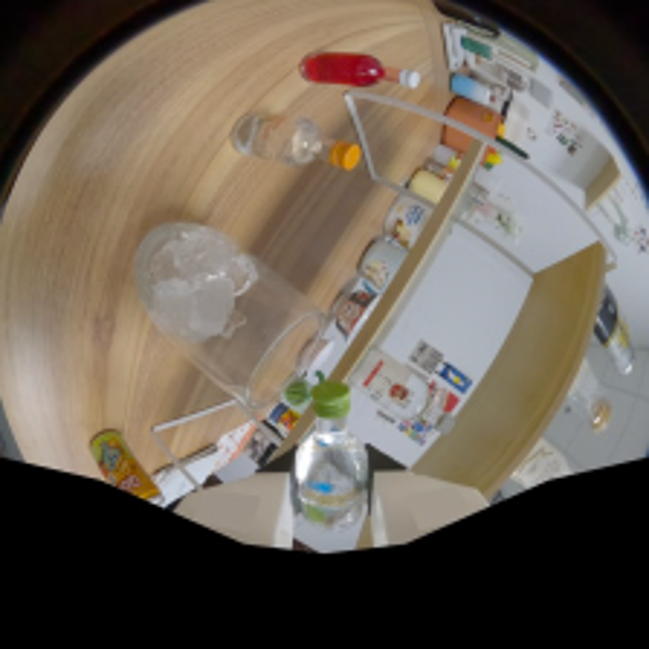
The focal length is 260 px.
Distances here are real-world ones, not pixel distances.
**Question:** Compute the norm of the vector from the point at (120,268) to the point at (499,155). Reply in plain English.
**Answer:** As the crow flies, the point at (120,268) to the point at (499,155) is 82.3 cm.

**Question:** Please compare the point at (305,398) and the point at (317,540) and say which is nearer to the camera. Reply in plain English.
**Answer:** Between the point at (317,540) and the point at (305,398), the nearer to the camera turns out to be the point at (305,398).

**Question:** How much distance separates the camera from the point at (499,155)? Reply in plain English.
**Answer:** The distance between the lens and the point at (499,155) is 43.4 cm.

**Question:** Which has more distance from the camera: the point at (534,383) or the point at (123,305)? Reply in plain English.
**Answer:** Of the point at (123,305) and the point at (534,383), the one with the larger depth is the point at (534,383).

**Question:** Which is further off, the point at (120,268) or the point at (259,482)? Reply in plain English.
**Answer:** Seen from the camera, of the point at (120,268) and the point at (259,482) the further one is the point at (120,268).

**Question:** Estimate the distance that separates the point at (317,540) and the point at (305,398). Reply in plain English.
**Answer:** The estimated distance from the point at (305,398) to the point at (317,540) is 271.7 cm.

**Question:** I'm wondering how far the point at (534,383) is from the point at (123,305). Reply in plain English.
**Answer:** The distance separating the point at (123,305) and the point at (534,383) is roughly 36.7 cm.

